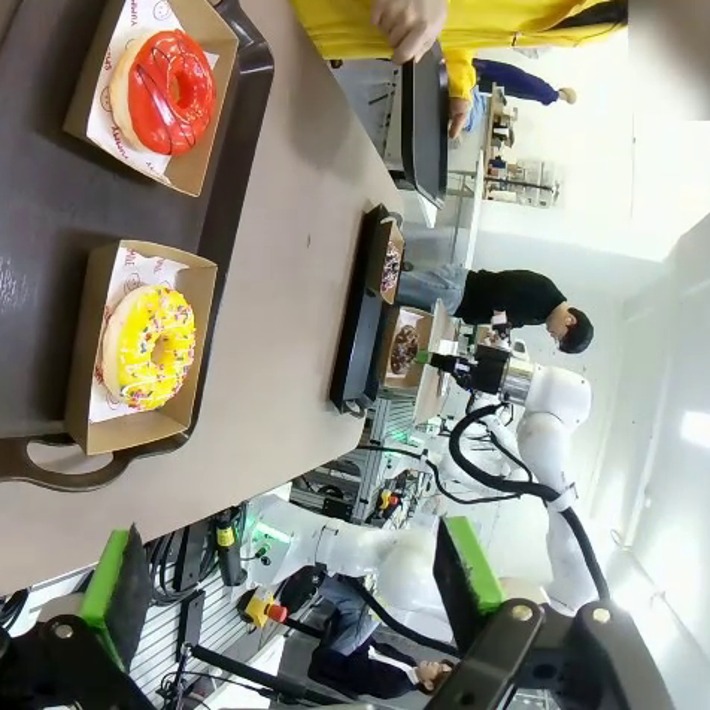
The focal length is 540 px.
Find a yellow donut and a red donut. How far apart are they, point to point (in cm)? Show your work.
Yellow donut: at (151, 328), depth ≈ 37.7 cm
Red donut: at (160, 84), depth ≈ 31.5 cm
Gap in the image plane ≈ 15.9 cm
Depth gap = 37.7 - 31.5 = 6.2 cm
Distance = √(gap in the image plane² + depth gap²) = √(15.9² + 6.2²) = 17.1 cm
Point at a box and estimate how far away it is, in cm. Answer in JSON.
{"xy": [151, 17], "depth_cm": 31.9}
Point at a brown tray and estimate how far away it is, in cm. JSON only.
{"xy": [38, 196], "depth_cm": 29.3}
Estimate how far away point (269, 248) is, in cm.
60.8
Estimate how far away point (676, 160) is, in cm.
362.3
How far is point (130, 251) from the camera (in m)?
0.371
